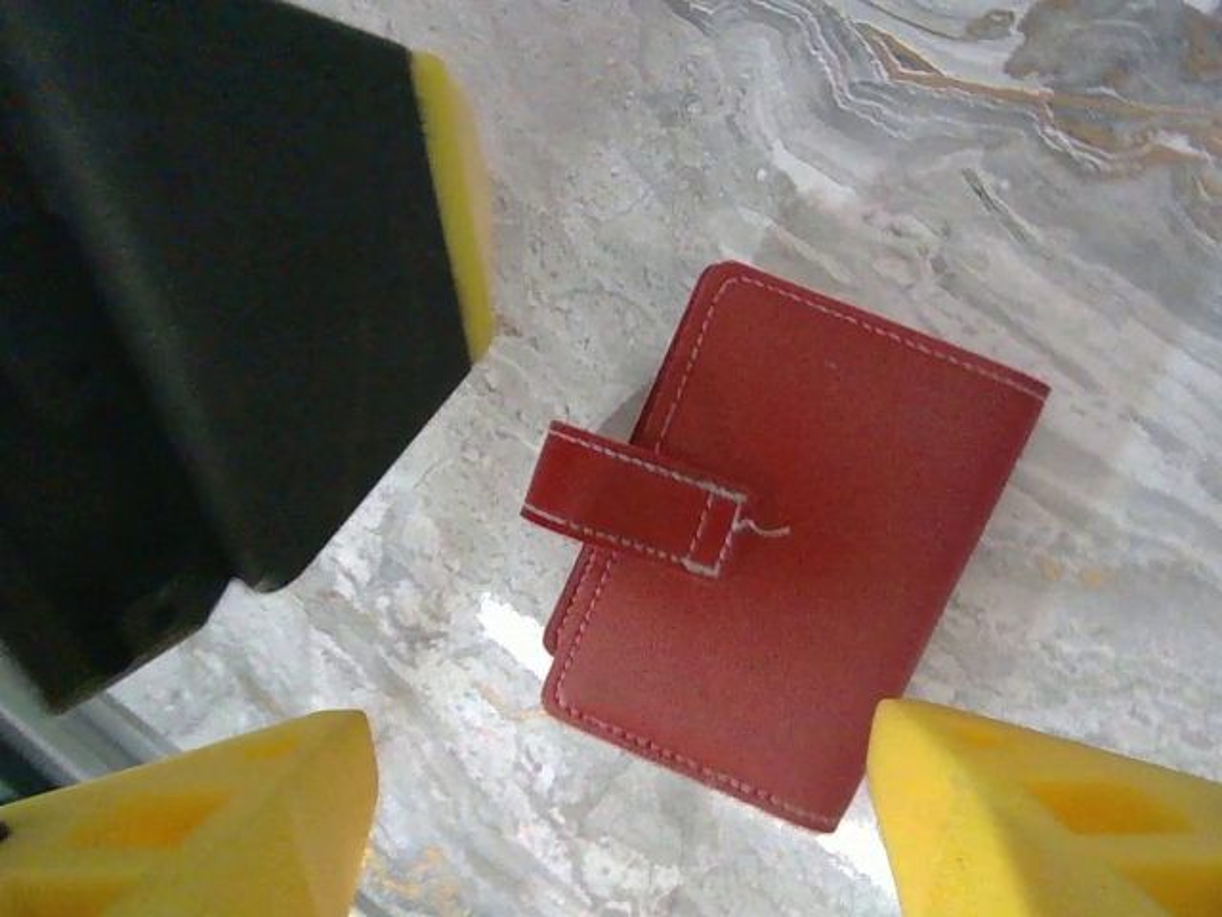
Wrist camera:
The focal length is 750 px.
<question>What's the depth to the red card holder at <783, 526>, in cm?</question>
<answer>15.3 cm.</answer>
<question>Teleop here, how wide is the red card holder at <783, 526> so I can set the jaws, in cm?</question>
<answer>8.9 cm.</answer>
